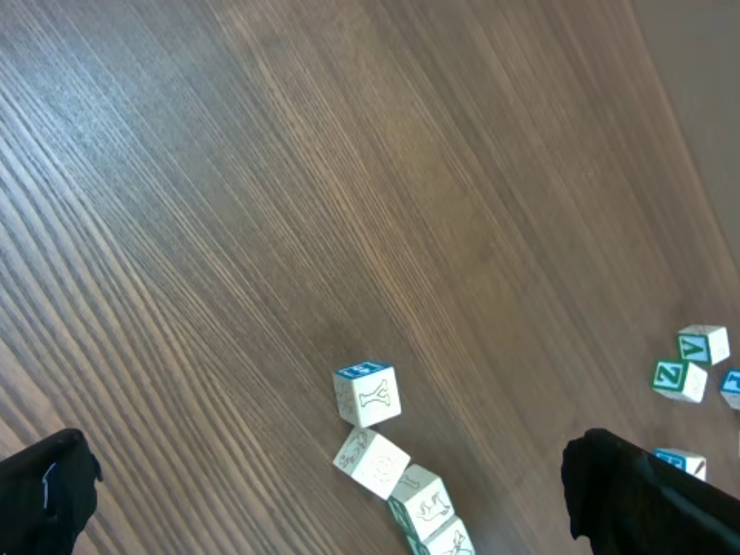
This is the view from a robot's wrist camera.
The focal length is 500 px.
[INFO] the animal-marked cube at 369,403 - width (centimetres): 3.7
